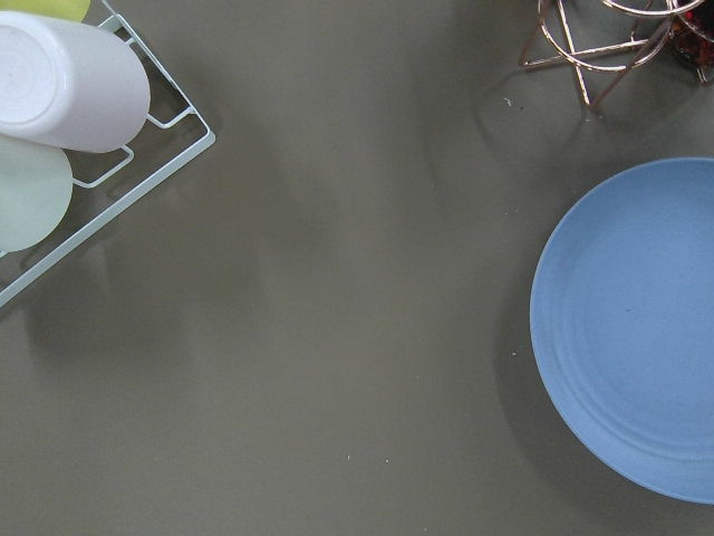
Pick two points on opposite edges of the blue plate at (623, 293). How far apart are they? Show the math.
Actual size ≈ 20.1 cm
Edges: (621, 173), (621, 474)
Size in pixels = 474 - 173 = 301 px
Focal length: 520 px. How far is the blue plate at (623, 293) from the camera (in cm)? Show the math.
Depth = focal length · actual size / size in pixels = 520 · 20.1 / 301 = 34.7 cm
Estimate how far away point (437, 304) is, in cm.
37.7
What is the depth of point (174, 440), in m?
0.373
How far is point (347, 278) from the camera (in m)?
0.382
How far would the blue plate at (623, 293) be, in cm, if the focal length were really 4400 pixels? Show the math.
Depth = focal length · actual size / size in pixels = 4400 · 20.1 / 301 = 293.8 cm
